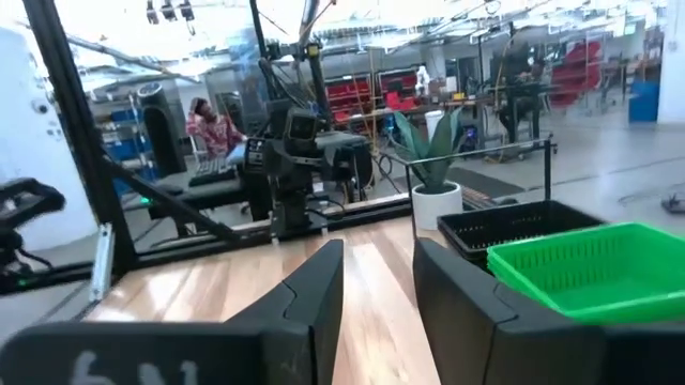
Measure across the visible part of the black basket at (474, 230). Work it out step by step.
Physical size ≈ 16.3 cm
Edge pixels: (451, 244), (601, 220)
Size in pixels = sqrt((601 - 451)^2 + (244 - 220)^2) = 152 px
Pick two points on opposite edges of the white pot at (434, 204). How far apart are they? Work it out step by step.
Physical size ≈ 9.8 cm
Edge pixels: (413, 209), (461, 202)
Size in pixels = sqrt((461 - 413)^2 + (209 - 202)^2) = 49 px
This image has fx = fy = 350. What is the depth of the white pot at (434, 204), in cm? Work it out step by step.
Depth = focal length * physical size / size in pixels = 350 * 9.8 / 49 = 70.0 cm
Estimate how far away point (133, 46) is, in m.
3.75
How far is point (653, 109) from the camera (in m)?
4.29
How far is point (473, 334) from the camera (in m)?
0.07
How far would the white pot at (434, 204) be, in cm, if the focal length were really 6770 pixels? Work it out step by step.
Depth = focal length * physical size / size in pixels = 6770 * 9.8 / 49 = 1354.0 cm
